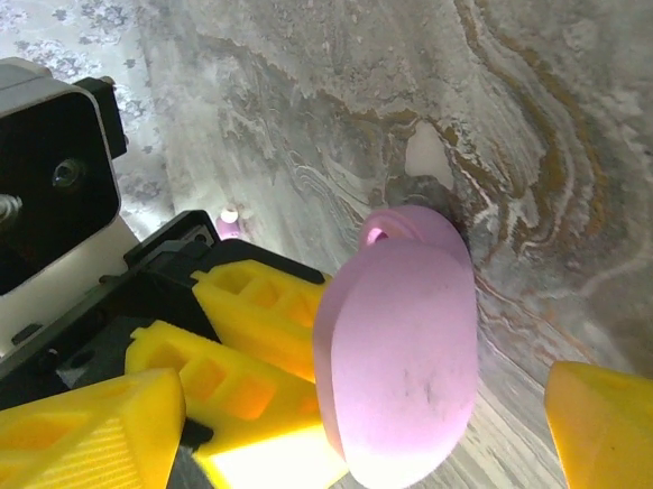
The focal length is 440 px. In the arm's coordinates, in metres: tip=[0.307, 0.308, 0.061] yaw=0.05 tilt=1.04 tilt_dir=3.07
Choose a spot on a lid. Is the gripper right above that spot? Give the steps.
Lid: at (393, 321)
Where the gripper would land: (413, 366)
Error right in the picture ≈ 0.000 m
Error up in the picture ≈ 0.012 m
Picture right, in the arm's axes = (cos(yaw), sin(yaw)) = (cos(0.05), sin(0.05)) = (0.999, 0.050)
Picture up, in the arm's axes = (-sin(yaw), cos(yaw)) = (-0.050, 0.999)
Move = error right × picture right + error up × picture up = 0.000 × (0.999, 0.050) + 0.012 × (-0.050, 0.999) = (-0.001, 0.012) m
Target = tip + move = (0.307, 0.308) + (-0.001, 0.012) = (0.306, 0.320) m
Distance to move = √((-0.001)² + 0.012²) = 0.012 m
Lined up (within 0.02 m)? 0.012 < 0.02, so yes
